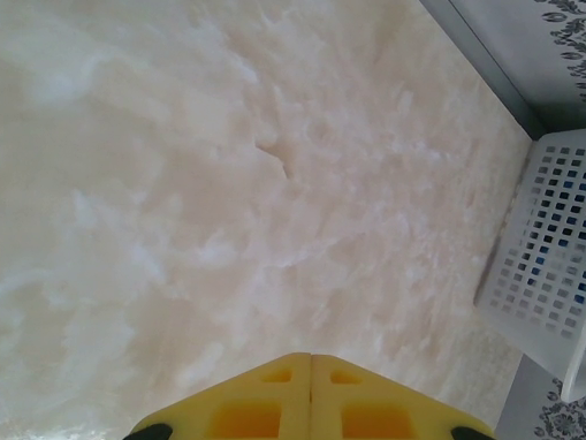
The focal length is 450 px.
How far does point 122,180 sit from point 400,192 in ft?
0.609

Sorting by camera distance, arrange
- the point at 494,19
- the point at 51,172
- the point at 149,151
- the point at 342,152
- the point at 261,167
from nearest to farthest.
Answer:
the point at 51,172 < the point at 149,151 < the point at 261,167 < the point at 342,152 < the point at 494,19

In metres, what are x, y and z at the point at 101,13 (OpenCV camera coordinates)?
(-0.061, -0.066, 0.144)

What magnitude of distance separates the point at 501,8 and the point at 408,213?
0.500 feet

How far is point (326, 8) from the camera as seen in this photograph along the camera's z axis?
0.207 metres

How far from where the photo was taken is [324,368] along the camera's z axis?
0.276 feet

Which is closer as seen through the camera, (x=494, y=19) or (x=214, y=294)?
(x=214, y=294)

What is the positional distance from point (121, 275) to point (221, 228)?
4.7 cm

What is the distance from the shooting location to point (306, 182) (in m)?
0.232

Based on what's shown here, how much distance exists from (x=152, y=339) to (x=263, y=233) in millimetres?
68

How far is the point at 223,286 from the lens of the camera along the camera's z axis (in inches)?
8.38

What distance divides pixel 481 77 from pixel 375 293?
0.177 meters

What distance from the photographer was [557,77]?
376 millimetres

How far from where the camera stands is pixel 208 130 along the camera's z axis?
0.184m

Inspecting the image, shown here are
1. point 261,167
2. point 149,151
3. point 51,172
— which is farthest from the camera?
point 261,167

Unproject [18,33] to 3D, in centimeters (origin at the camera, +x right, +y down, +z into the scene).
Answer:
(-7.9, -5.4, 13.1)

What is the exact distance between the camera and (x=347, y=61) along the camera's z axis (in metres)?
0.227

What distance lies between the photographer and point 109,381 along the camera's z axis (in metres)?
0.185

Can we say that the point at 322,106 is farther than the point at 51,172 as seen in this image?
Yes

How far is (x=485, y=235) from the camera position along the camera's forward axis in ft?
1.380

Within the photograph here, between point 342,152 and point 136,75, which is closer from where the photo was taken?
point 136,75

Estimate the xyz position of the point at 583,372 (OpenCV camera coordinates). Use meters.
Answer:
(0.314, 0.165, 0.477)

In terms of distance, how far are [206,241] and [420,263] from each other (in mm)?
201
